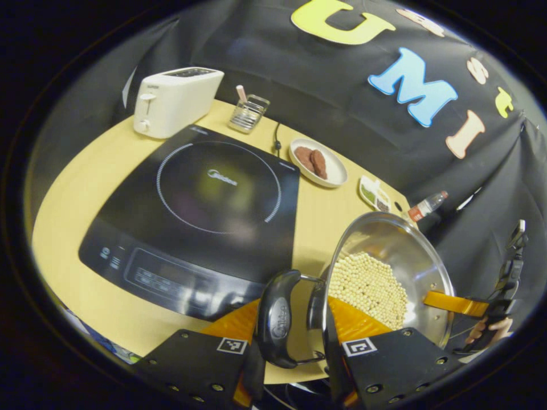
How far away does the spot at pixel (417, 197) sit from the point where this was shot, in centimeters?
82.6 centimeters
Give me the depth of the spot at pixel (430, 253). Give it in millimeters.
210 millimeters
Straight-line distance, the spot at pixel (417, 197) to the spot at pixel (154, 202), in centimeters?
117.6 centimeters
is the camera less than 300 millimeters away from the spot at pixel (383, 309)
yes
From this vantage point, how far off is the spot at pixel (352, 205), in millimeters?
496 millimeters
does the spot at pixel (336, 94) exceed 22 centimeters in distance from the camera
yes
